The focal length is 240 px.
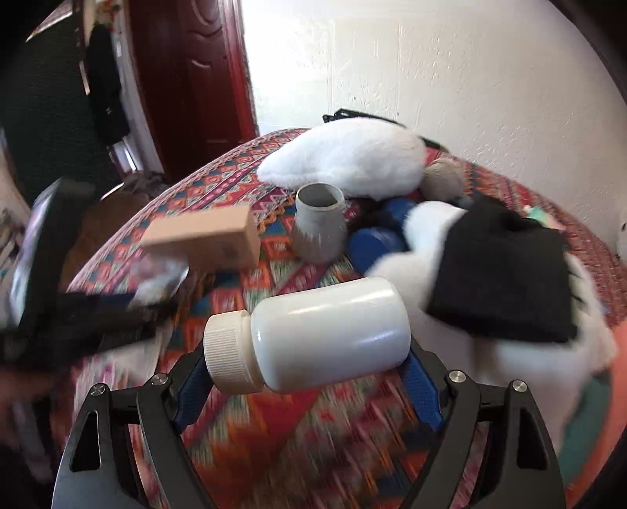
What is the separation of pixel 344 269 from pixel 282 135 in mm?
481

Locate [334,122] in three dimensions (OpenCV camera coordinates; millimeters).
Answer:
(33, -183, 267)

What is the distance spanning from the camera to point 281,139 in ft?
1.752

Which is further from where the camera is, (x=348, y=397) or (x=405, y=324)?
(x=348, y=397)

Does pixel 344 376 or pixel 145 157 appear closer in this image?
pixel 344 376

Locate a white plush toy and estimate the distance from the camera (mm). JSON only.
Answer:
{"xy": [345, 156], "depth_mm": 242}

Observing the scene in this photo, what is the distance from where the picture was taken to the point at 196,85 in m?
1.010

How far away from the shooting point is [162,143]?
120.8 cm

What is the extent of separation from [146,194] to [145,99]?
70.9cm

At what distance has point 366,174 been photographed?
237 mm

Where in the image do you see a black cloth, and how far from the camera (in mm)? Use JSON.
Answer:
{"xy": [501, 274], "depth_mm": 96}

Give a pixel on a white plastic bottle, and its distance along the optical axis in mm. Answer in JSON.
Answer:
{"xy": [329, 333], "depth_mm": 82}

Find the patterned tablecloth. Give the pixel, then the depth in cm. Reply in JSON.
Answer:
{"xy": [274, 430], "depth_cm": 14.7}

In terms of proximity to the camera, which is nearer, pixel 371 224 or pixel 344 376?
pixel 344 376

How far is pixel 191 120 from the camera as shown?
1229mm

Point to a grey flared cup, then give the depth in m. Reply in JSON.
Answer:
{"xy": [319, 223], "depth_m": 0.218}

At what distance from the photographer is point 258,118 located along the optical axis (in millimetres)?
747

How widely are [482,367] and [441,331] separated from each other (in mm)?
39

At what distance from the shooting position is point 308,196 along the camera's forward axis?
9.22 inches

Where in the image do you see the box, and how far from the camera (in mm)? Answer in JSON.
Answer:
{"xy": [204, 239], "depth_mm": 212}

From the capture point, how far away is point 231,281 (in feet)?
0.794

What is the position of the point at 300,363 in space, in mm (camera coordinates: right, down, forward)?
(-3, 34, 80)

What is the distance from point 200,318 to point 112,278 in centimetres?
19.3
